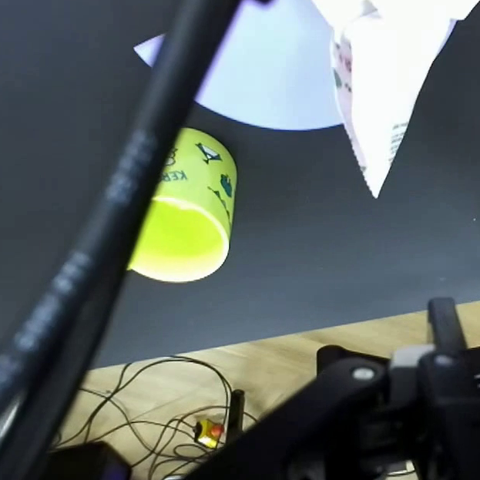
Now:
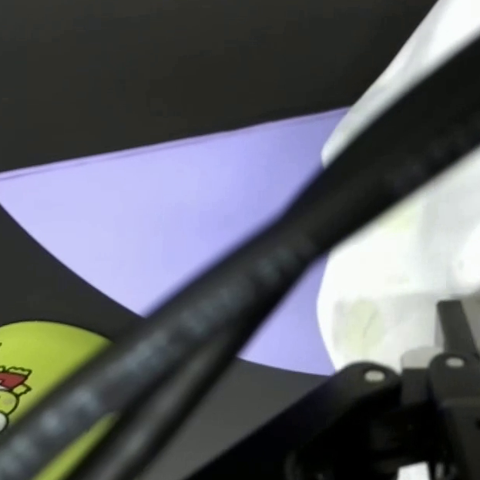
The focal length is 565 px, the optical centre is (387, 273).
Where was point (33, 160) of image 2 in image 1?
[155, 33]
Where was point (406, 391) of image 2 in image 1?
on the gripper
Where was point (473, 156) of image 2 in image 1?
out of view
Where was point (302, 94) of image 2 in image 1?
out of view
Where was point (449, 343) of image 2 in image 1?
on the gripper
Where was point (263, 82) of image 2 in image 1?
out of view
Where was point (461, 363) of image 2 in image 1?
on the gripper
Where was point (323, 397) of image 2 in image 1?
on the gripper
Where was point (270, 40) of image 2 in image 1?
out of view
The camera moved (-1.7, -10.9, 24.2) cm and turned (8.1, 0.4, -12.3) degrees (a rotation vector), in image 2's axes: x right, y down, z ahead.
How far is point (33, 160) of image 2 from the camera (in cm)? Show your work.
Same point in image 1: (155, 33)
Lens distortion: small
Corrected for the turn = (155, 33) rotated by (-8.1, -0.4, 12.3) degrees = (208, 80)
Shift in x = 208 - 33 = 175 px
Pixels from centre = 208 - 387 = -179 px
Depth = (focal length · move right - pixels from centre · move ahead) / shift = (565 · (-1.7) - (-179) · 24.2) / 175 = (-960.5 - (-4331.8)) / 175 = 3371.3 / 175 = 19.3 cm
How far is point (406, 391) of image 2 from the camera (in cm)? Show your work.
Same point in image 1: it moves with the camera, so can't triangulate
Depth by eye ≈ 12.4 cm
